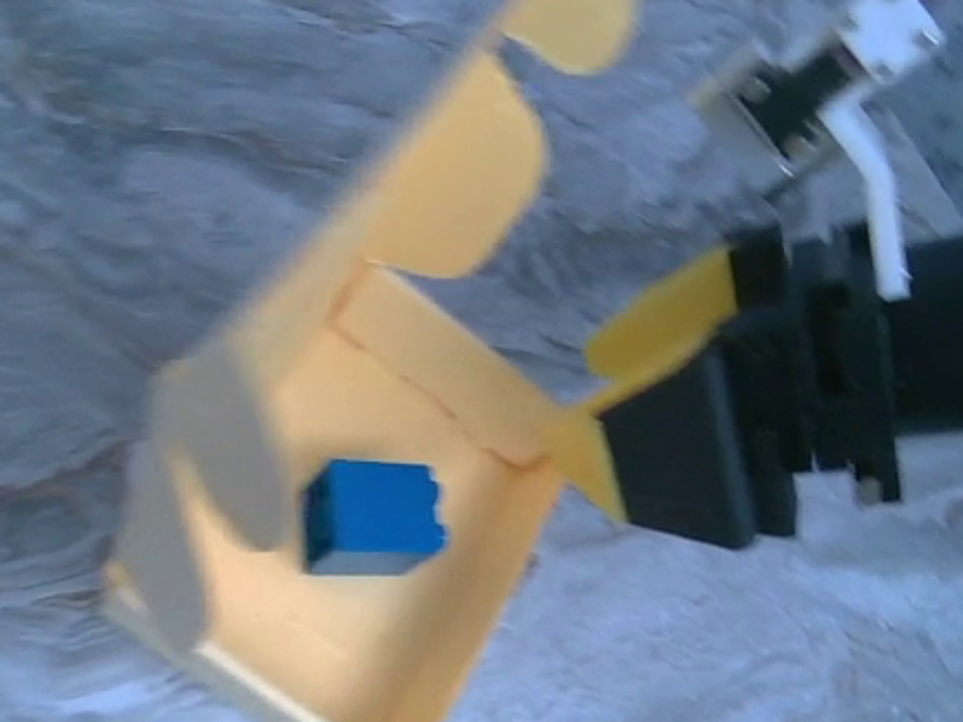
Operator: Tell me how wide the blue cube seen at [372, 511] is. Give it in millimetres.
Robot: It's about 46 mm across.
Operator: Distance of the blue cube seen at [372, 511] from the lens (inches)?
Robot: Maybe 11.3 in.
